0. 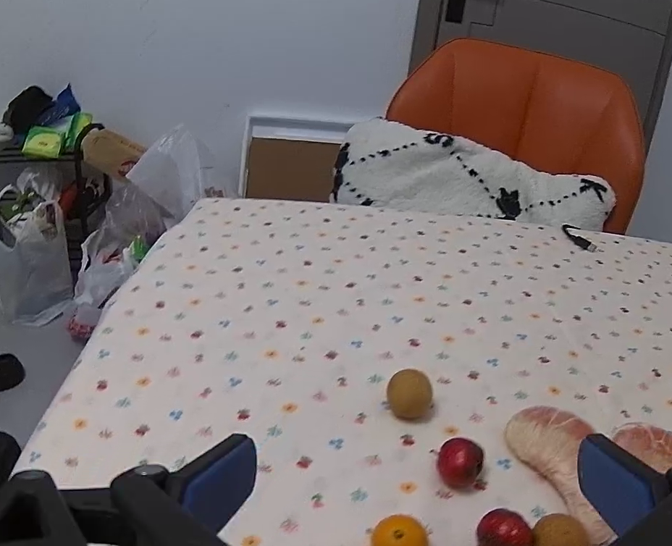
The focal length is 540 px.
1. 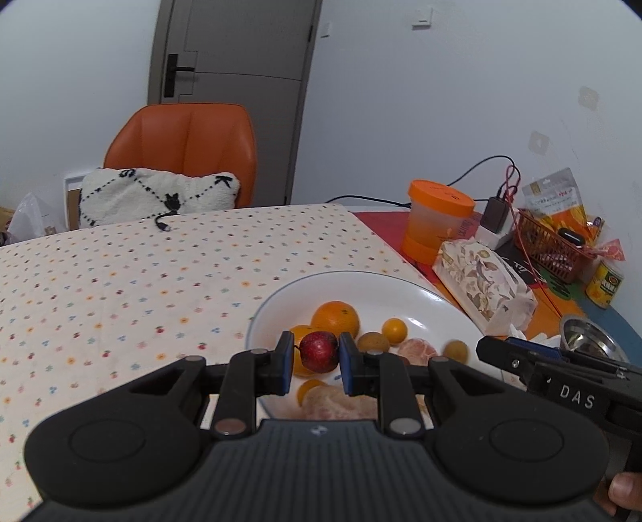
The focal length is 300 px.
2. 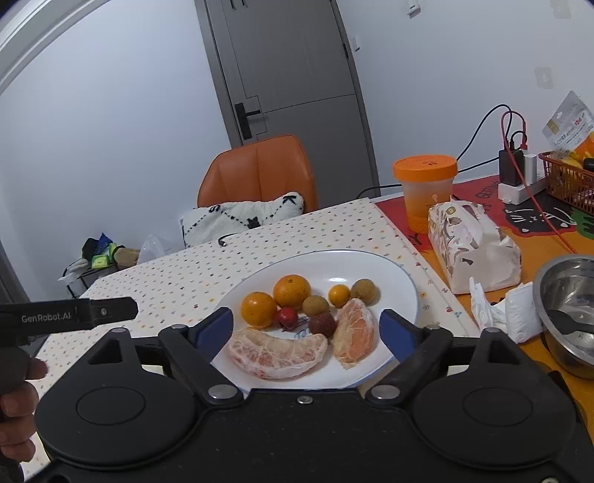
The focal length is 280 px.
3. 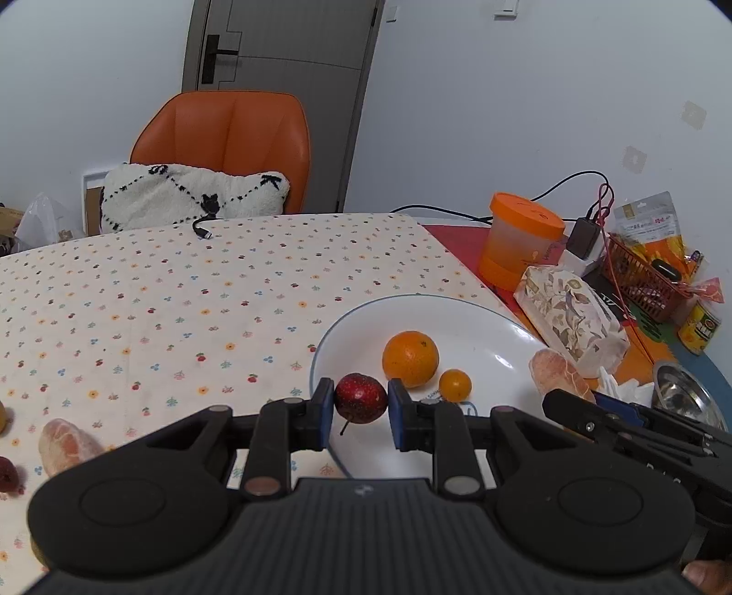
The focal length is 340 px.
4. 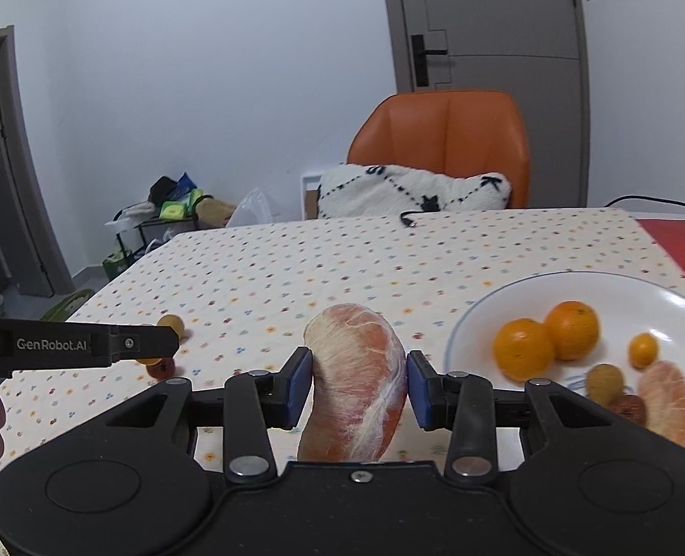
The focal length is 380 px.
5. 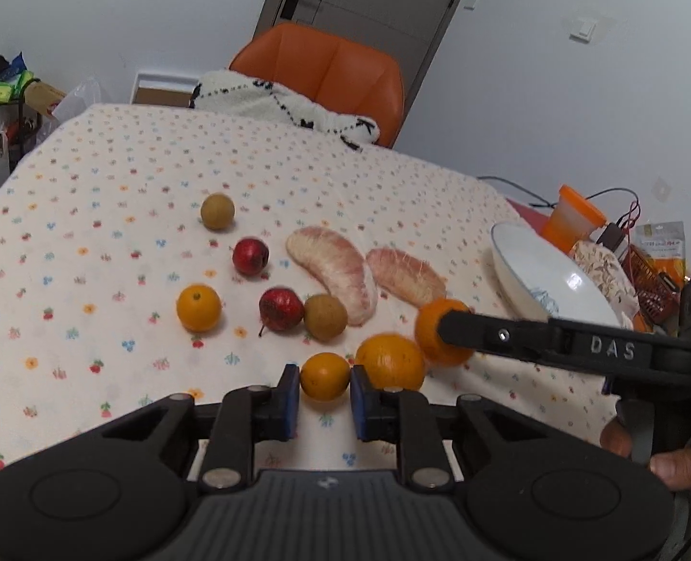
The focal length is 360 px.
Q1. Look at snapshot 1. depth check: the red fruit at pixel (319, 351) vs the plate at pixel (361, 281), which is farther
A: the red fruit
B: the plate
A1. B: the plate

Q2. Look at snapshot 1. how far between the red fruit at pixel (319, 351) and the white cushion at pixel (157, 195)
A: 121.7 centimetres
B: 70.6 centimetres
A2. B: 70.6 centimetres

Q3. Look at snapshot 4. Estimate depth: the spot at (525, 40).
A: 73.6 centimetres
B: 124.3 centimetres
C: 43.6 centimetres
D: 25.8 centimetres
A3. B: 124.3 centimetres

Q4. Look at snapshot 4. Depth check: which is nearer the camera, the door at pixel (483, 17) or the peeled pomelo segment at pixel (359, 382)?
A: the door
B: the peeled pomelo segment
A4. B: the peeled pomelo segment

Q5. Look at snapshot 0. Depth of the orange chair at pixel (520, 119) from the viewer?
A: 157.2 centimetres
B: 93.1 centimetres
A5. B: 93.1 centimetres

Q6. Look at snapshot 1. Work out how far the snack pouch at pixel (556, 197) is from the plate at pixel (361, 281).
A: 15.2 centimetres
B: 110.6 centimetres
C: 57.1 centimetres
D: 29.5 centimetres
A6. C: 57.1 centimetres

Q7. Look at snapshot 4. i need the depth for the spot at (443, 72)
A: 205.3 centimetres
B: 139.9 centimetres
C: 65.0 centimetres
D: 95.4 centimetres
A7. B: 139.9 centimetres

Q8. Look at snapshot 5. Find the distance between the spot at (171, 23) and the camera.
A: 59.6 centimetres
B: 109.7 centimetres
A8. B: 109.7 centimetres

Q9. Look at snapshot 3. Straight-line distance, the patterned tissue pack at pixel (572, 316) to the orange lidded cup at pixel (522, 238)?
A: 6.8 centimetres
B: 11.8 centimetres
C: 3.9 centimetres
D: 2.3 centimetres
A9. B: 11.8 centimetres

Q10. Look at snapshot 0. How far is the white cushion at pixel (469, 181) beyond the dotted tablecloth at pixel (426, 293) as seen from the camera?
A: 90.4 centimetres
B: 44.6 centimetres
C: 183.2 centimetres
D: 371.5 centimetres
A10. B: 44.6 centimetres

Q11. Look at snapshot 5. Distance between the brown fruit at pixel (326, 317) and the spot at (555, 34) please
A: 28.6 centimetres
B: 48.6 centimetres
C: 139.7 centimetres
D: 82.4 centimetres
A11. C: 139.7 centimetres

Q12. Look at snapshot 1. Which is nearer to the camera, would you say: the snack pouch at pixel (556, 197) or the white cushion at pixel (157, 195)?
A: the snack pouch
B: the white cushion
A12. A: the snack pouch

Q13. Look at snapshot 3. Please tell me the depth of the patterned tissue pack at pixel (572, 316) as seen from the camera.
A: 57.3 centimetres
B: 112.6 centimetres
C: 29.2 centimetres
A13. C: 29.2 centimetres

